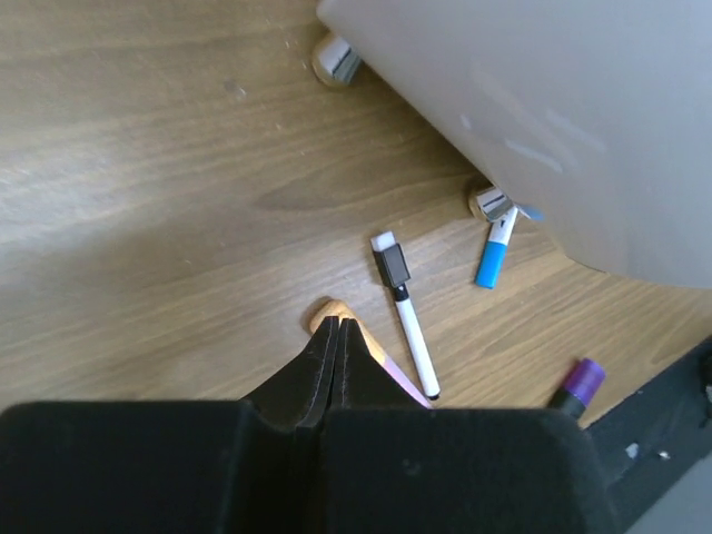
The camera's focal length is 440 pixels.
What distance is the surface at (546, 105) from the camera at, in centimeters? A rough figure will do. around 13 centimeters
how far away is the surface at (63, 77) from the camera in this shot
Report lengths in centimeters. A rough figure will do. around 18 centimeters
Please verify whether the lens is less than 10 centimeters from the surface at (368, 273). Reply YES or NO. NO
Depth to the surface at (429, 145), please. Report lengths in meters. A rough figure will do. around 0.27 meters
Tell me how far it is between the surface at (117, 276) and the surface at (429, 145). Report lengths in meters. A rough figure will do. around 0.19 meters
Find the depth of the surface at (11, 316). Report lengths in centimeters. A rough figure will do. around 18 centimeters
